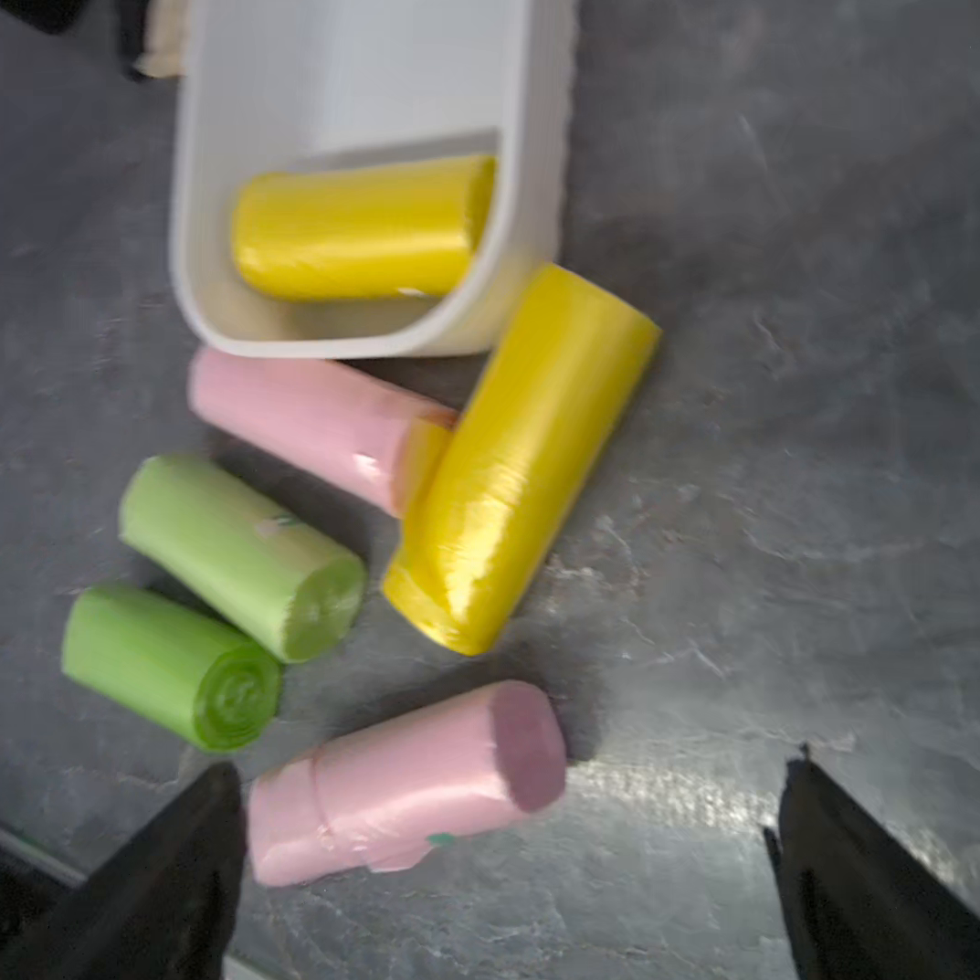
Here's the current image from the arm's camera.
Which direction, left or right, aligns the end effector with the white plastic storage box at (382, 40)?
The white plastic storage box at (382, 40)? left.
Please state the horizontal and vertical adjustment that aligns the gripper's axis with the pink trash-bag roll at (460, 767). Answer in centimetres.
The sideways and vertical offset from the gripper's axis to the pink trash-bag roll at (460, 767) is 1.5 centimetres to the left and 9.2 centimetres down.
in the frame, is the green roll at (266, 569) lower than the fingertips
Nope.
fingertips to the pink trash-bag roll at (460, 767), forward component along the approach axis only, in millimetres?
It's 79 millimetres.
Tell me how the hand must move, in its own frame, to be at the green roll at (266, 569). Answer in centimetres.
The TCP reaches the green roll at (266, 569) after a tool-frame translation of 10.2 centimetres to the left, 6.8 centimetres down and 15.0 centimetres forward.
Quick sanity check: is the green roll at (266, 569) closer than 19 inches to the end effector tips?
yep
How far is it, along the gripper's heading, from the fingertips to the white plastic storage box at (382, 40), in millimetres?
The white plastic storage box at (382, 40) is 288 millimetres ahead.
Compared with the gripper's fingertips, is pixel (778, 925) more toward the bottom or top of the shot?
Pixel (778, 925) is nearer the bottom of the shot than the gripper's fingertips.
